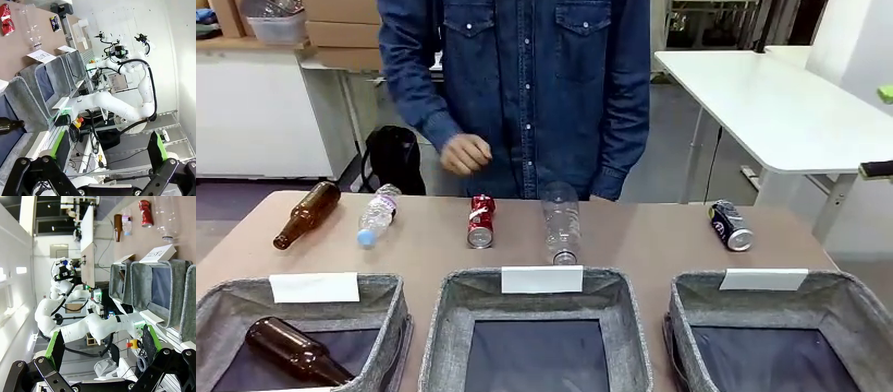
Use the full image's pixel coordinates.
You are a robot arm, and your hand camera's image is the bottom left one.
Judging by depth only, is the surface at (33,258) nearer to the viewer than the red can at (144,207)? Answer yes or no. no
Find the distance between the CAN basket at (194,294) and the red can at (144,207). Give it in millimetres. 460 millimetres
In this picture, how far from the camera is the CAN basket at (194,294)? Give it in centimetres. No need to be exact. 36 centimetres
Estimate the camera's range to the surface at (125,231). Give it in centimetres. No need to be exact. 83 centimetres
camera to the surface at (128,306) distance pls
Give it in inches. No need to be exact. 34 inches
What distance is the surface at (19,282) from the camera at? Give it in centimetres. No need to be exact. 379 centimetres
